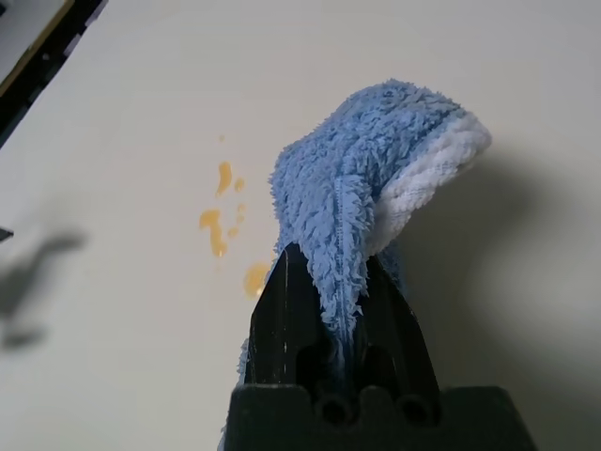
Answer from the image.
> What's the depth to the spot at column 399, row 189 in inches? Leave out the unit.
3.8
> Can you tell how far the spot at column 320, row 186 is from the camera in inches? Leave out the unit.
3.8
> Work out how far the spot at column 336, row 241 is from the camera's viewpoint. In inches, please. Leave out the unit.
3.5
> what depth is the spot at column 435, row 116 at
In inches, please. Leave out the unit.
3.7
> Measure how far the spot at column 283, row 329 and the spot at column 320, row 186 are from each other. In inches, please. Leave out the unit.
1.5
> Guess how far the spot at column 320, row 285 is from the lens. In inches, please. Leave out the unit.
3.5
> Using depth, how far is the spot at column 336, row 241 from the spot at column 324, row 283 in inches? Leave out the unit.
0.4
